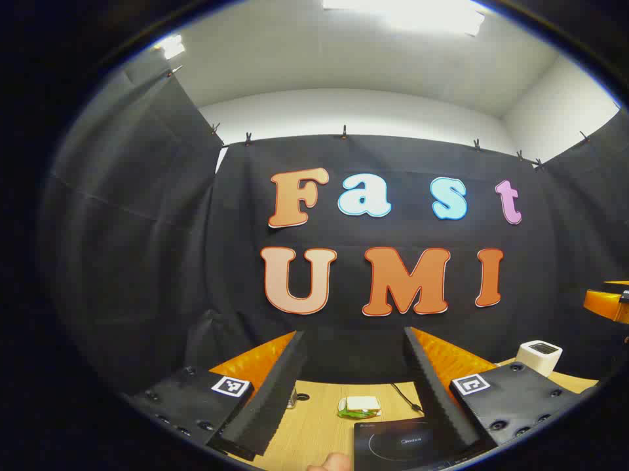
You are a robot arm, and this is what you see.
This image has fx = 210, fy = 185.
nearer to lens (the point at x=490, y=107 / the point at x=311, y=282):
the point at x=311, y=282
measured depth of the point at x=453, y=162:
0.886 meters
the point at x=475, y=265 depth (from camera):
0.696 meters
sensor-to-point at x=465, y=278 distance:
0.693 meters
depth at the point at x=405, y=87:
1.870 meters
camera range to the point at x=520, y=218:
0.697 meters
distance between the point at x=453, y=162 and the point at x=490, y=107:
2.294 meters
